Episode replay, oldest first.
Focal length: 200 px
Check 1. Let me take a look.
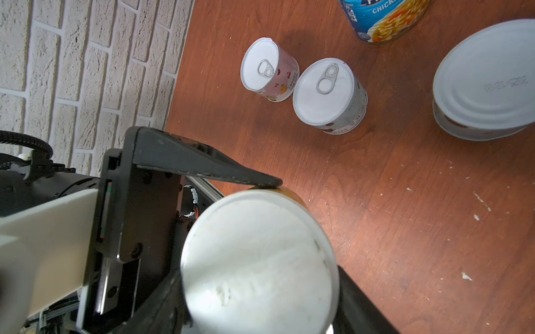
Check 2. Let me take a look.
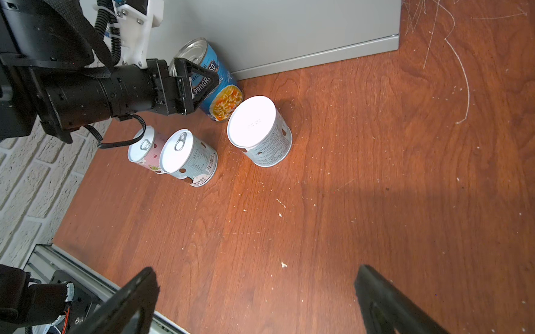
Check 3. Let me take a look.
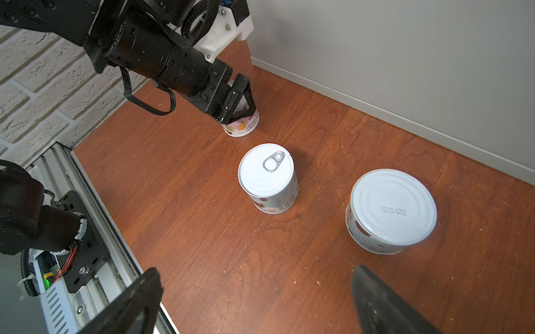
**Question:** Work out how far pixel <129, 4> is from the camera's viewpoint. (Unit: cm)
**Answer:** 17.0 cm.

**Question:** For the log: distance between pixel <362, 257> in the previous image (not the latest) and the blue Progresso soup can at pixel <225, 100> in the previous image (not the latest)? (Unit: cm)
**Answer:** 29.4 cm.

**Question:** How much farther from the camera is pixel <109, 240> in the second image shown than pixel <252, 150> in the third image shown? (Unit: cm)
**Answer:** 13.3 cm.

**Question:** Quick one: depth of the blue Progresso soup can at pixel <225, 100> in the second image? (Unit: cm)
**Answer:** 35.3 cm.

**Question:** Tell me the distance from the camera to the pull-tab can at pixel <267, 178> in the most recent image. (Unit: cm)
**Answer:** 26.2 cm.

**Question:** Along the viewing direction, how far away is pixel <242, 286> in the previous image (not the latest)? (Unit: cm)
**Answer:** 26.0 cm.

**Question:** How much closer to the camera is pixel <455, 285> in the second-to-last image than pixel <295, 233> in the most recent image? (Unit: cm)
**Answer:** 10.2 cm.

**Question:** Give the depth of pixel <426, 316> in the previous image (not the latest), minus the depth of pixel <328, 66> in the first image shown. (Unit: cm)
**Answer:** -17.5 cm.

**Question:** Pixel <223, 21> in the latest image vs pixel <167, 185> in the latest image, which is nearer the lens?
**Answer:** Pixel <223, 21> in the latest image.

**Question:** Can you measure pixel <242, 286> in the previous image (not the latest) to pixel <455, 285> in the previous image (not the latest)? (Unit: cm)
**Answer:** 21.0 cm.

